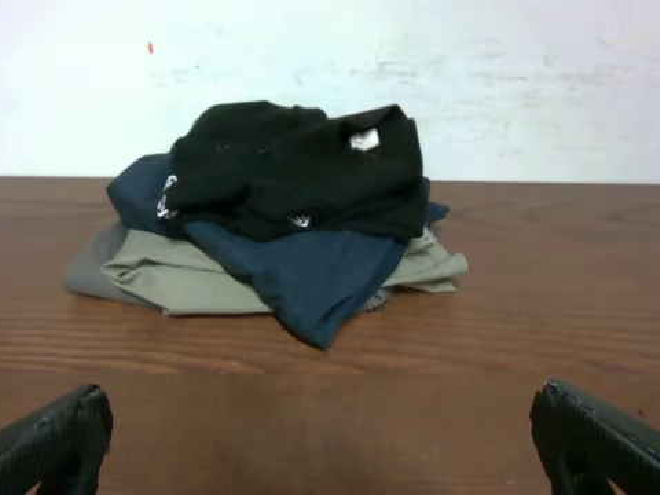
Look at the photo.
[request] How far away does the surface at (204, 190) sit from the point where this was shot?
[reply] Roughly 37.1 centimeters.
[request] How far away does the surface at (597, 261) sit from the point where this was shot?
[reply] Roughly 45.8 centimeters.
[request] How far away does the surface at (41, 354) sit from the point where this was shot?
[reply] Roughly 33.2 centimeters.
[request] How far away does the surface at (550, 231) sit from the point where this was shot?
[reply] Roughly 51.0 centimeters.
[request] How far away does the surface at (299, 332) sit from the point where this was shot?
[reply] Roughly 33.6 centimeters.
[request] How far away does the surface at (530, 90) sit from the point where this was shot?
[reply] Roughly 55.7 centimeters.
